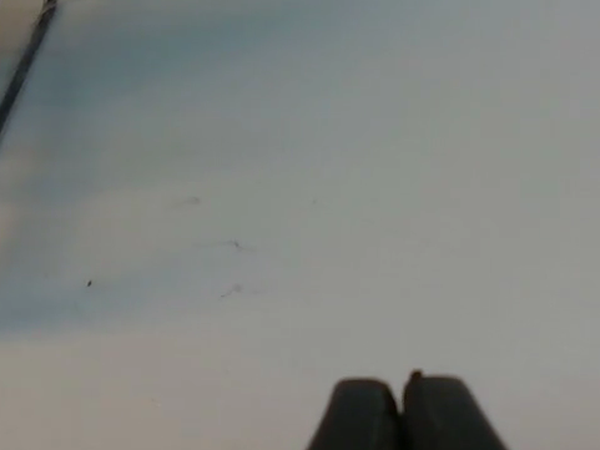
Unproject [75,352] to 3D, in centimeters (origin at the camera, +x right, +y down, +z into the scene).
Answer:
(-6.6, 3.7, 34.1)

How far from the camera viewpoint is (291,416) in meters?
0.32

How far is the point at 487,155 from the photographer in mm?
412

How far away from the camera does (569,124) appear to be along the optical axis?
427 mm

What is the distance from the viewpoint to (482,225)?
380 millimetres

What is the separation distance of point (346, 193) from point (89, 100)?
12.1 cm

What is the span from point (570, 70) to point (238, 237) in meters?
0.17

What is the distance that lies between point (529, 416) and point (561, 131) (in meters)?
0.15

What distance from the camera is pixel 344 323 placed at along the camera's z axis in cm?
34.5

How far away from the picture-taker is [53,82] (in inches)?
18.31

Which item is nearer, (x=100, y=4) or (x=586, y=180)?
(x=586, y=180)

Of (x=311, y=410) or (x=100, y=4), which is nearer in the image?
(x=311, y=410)

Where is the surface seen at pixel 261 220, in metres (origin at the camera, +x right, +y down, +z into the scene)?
(-0.013, -0.002, 0.387)

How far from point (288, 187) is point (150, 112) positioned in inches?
3.00

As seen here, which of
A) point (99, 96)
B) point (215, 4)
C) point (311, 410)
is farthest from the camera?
point (215, 4)

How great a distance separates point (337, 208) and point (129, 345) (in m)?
0.09

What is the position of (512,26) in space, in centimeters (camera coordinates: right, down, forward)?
(9.3, -8.7, 48.9)

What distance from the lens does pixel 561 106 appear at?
1.433 ft

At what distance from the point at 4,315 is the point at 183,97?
133 millimetres

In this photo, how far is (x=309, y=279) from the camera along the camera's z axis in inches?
14.22

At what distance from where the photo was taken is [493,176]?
1.319 ft

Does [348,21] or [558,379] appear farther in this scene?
[348,21]

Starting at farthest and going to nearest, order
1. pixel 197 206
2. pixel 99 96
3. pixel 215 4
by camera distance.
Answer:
pixel 215 4, pixel 99 96, pixel 197 206
